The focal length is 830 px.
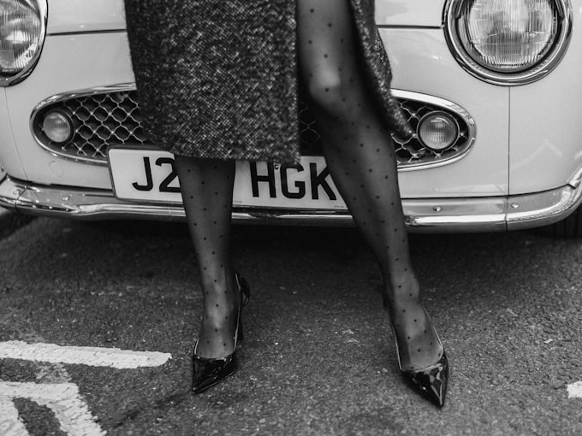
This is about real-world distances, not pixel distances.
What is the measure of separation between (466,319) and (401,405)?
0.50 meters

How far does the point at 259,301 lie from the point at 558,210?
0.90 metres

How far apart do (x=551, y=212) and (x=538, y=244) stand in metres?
0.70

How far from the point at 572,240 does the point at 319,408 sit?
1362 millimetres

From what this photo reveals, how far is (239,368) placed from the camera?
2.09m

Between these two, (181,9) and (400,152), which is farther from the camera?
(400,152)

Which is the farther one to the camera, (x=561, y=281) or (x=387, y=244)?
(x=561, y=281)

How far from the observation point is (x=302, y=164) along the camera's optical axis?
216 centimetres

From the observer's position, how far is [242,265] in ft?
8.98

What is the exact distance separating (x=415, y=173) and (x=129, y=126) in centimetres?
79

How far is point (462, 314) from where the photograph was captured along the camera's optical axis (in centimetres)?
234

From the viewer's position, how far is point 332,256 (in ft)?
9.13

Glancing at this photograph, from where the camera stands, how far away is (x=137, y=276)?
8.89 feet

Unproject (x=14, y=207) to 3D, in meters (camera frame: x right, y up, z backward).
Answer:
(-0.81, 0.03, -2.48)

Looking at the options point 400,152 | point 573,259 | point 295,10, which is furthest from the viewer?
point 573,259

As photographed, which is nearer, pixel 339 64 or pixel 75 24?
pixel 339 64

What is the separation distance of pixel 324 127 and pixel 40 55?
895mm

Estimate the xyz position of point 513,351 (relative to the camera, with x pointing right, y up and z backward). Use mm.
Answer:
(576, -347, -2121)

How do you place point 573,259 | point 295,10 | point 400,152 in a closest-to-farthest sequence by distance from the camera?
1. point 295,10
2. point 400,152
3. point 573,259

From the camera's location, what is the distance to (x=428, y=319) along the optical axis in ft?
6.43

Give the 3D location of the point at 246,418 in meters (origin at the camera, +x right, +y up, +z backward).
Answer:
(-0.10, -0.45, -1.88)

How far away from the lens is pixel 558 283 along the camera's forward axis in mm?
2516

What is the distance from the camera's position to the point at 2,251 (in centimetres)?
301
